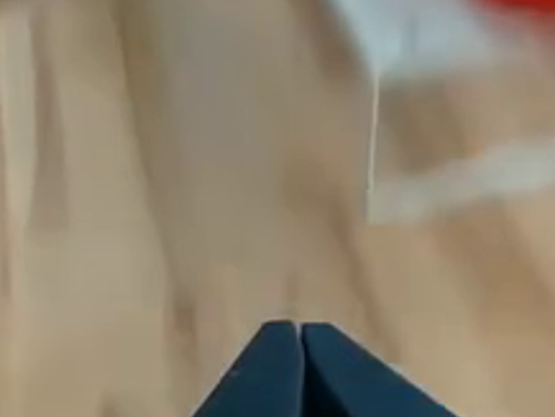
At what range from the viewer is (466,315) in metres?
0.499

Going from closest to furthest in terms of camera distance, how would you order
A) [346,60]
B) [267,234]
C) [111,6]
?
[267,234], [346,60], [111,6]

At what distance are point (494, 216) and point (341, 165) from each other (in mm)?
106

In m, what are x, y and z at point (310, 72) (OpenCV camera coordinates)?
(0.024, -0.100, 0.626)

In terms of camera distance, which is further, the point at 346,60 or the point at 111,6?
the point at 111,6

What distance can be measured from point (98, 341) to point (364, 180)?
20.4 cm

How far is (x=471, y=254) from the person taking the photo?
525 mm

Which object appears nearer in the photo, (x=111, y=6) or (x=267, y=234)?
(x=267, y=234)

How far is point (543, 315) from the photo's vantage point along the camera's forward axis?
19.58 inches

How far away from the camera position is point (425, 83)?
61.2 centimetres

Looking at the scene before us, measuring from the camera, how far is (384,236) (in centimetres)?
53.6

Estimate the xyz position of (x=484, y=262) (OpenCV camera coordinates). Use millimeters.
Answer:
(127, 33, 521)

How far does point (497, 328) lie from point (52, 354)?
0.264 meters

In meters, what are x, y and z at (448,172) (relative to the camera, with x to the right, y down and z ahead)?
(0.113, -0.024, 0.562)

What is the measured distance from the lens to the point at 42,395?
0.480 m

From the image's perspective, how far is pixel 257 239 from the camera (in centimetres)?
53.9

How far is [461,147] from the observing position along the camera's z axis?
0.576 meters

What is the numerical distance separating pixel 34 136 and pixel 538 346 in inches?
14.58

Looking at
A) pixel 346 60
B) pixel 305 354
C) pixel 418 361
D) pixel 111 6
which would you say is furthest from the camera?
pixel 111 6

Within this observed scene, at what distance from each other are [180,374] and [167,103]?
218mm

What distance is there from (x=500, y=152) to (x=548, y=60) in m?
0.098

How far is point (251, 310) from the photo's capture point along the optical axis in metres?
0.508

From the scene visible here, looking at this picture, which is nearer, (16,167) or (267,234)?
(267,234)
